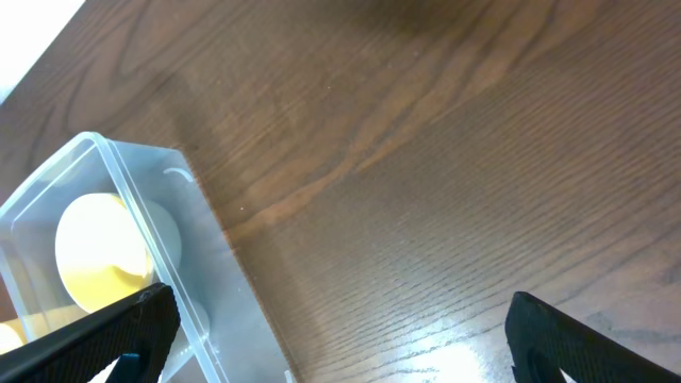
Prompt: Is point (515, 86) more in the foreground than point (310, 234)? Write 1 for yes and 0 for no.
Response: 1

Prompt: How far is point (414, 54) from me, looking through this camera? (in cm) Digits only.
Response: 27.5

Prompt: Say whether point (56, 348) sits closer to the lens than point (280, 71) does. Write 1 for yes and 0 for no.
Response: 1

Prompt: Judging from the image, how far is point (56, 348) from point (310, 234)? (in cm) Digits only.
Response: 25.7

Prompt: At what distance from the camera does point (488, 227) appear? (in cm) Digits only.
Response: 26.6

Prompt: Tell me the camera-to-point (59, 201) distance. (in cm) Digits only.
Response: 33.2

